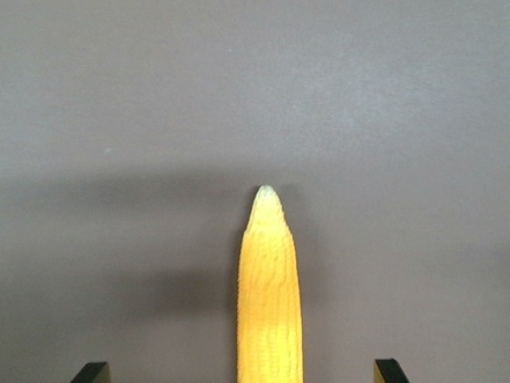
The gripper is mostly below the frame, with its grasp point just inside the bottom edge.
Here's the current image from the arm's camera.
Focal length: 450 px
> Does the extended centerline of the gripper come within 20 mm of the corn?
No.
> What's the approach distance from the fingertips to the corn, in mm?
Around 146 mm.
